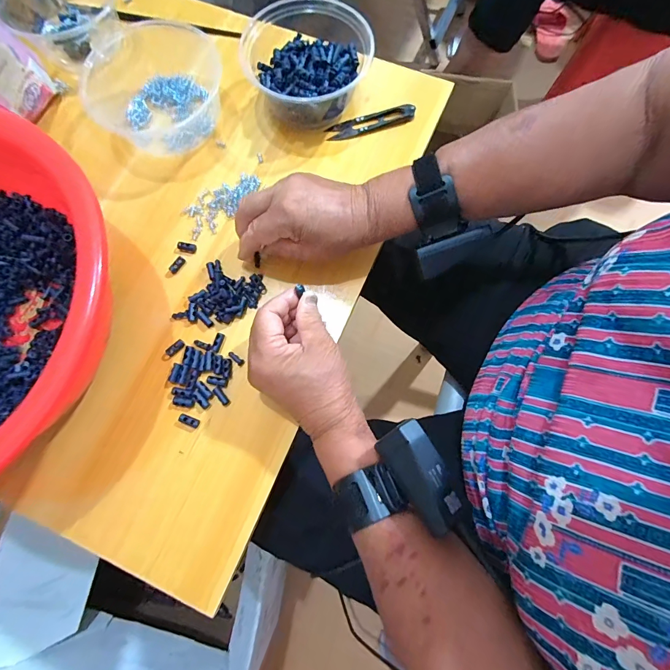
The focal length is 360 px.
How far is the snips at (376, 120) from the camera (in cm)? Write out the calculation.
Opposite edges: (327, 139), (415, 113)
True size ≈ 10.4 cm
Size in pixels = √((415 - 327)² + (139 - 113)²) = 92 px
Depth = focal length × true size / size in pixels = 360 × 10.4 / 92 = 40.7 cm
